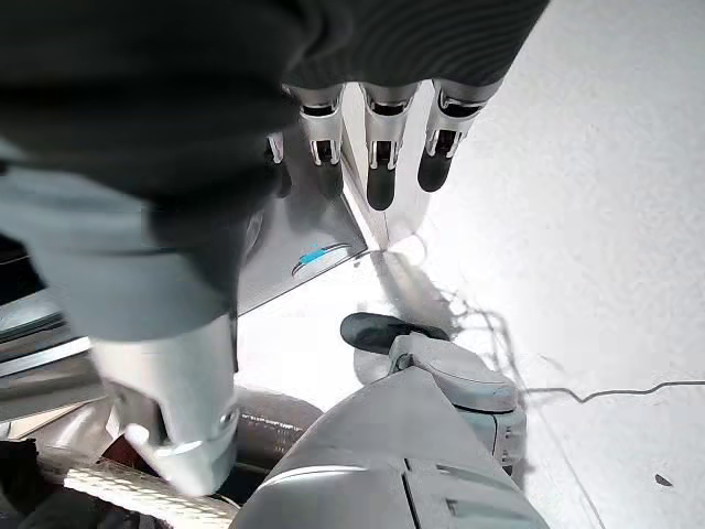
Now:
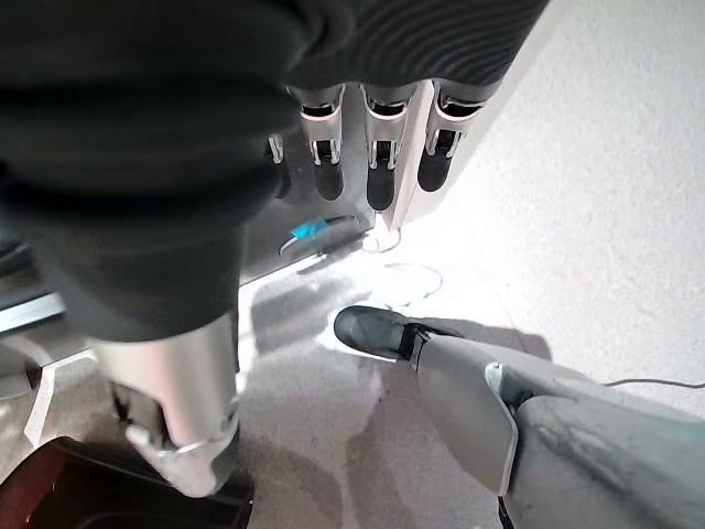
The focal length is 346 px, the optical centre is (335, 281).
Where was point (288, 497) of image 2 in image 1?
hidden
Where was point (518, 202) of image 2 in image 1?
[488, 215]
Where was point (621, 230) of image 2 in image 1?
[581, 232]
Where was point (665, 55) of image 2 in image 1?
[609, 77]
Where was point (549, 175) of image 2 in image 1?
[512, 191]
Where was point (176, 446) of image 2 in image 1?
on the gripper
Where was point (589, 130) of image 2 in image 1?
[544, 149]
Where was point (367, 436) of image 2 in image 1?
hidden
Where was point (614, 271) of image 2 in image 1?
[578, 268]
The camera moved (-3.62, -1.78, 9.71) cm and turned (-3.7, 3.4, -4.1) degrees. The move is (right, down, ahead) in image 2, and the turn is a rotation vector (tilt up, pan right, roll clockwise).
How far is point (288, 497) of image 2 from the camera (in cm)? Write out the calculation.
Same point in image 1: hidden, so can't triangulate
Depth by eye ~ 52.3 cm
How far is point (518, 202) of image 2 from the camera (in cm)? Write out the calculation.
Same point in image 1: (488, 215)
Lens distortion: small
Corrected for the turn = (488, 215) rotated by (3.7, -3.4, 4.1) degrees = (471, 204)
Disparity in x = 471 - 518 = -47 px
Pixels from centre = 471 - 335 = 136 px
Depth = (focal length * move right - pixels from centre * move ahead) / disparity = (346 * (-3.62) - 136 * 9.71) / (-47) = (-1252.52 - 1320.56) / (-47) = -2573.08 / (-47) = 54.7 cm
